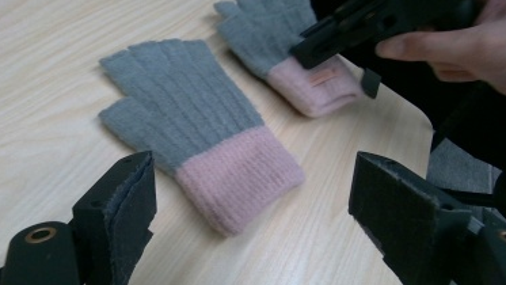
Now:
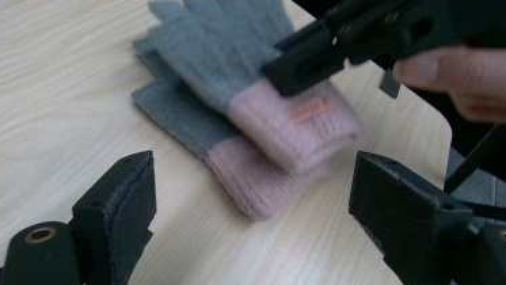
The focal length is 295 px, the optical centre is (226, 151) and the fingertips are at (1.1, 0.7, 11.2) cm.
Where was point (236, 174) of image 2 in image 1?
[204, 191]
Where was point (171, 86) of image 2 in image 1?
[140, 103]
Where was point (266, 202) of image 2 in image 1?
[235, 218]
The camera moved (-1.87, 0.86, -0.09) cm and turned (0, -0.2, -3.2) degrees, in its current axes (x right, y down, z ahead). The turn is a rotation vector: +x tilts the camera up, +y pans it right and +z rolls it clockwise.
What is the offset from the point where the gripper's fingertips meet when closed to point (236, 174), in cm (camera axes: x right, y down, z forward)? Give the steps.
In image 1: (204, 191)
Lens distortion: small
With the camera's turn undone = (204, 191) rotated by (0, 0.2, 3.2) degrees = (203, 190)
Shift in x = 203 − 236 = -33 px
Pixels from centre = 203 − 226 = -23 px
Depth = (focal length × move right − pixels from centre × move ahead) / shift = (295 × (-1.87) − (-23) × (-0.09)) / (-33) = (-551.65 − 2.07) / (-33) = -553.72 / (-33) = 16.8 cm
Right of the camera = (x − centre x) × depth / focal length = (236 − 226) × 16.8 / 295 = 0.6 cm
Down from the camera = (y − centre y) × depth / focal length = (174 − 151) × 16.8 / 295 = 1.3 cm
From the fingertips = (right, down, depth) − fingertips = (0.6, 1.3, 16.8) − (1.1, 0.7, 11.2) = (-0.5, 0.6, 5.6) cm
Between the fingers? no
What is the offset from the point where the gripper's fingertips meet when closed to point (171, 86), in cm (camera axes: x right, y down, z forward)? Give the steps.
In image 1: (140, 103)
Lens distortion: small
With the camera's turn undone = (140, 103) rotated by (0, 0.2, 3.2) degrees = (144, 98)
Shift in x = 144 − 171 = -27 px
Pixels from centre = 144 − 226 = -82 px
Depth = (focal length × move right − pixels from centre × move ahead) / shift = (295 × (-1.87) − (-82) × (-0.09)) / (-27) = (-551.65 − 7.38) / (-27) = -559.03 / (-27) = 20.7 cm
Right of the camera = (x − centre x) × depth / focal length = (171 − 226) × 20.7 / 295 = -3.9 cm
Down from the camera = (y − centre y) × depth / focal length = (86 − 151) × 20.7 / 295 = -4.6 cm
From the fingertips = (right, down, depth) − fingertips = (-3.9, -4.6, 20.7) − (1.1, 0.7, 11.2) = (-5.0, -5.3, 9.5) cm
Between the fingers? no
